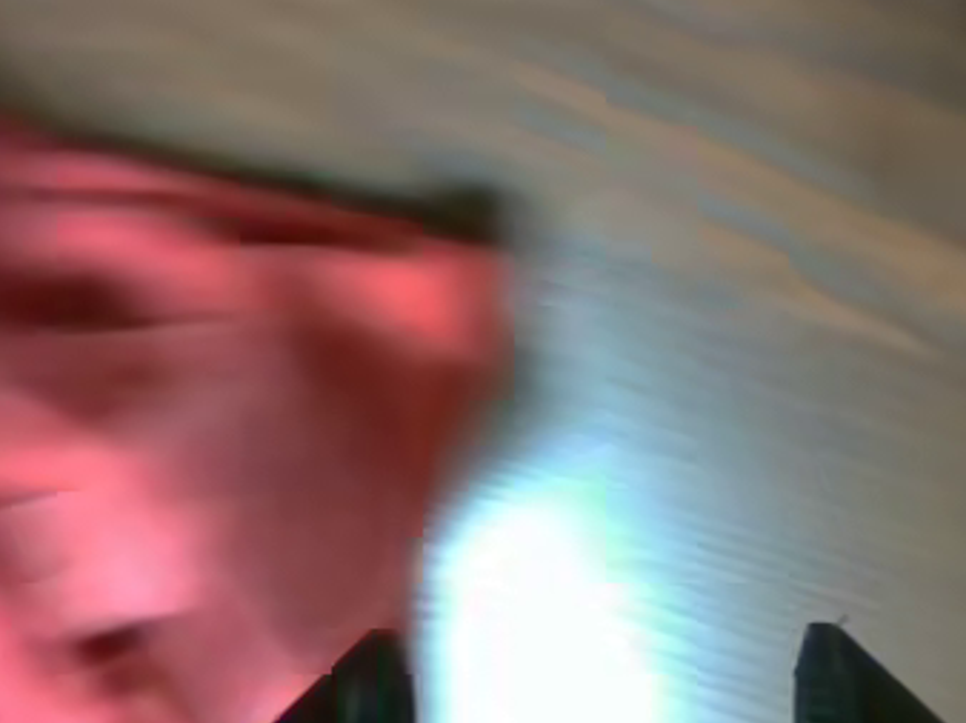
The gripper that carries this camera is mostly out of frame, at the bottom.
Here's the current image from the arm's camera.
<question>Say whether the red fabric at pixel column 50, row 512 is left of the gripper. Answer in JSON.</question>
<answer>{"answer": true}</answer>
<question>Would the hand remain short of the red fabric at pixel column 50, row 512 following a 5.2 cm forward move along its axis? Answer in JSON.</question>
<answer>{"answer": true}</answer>
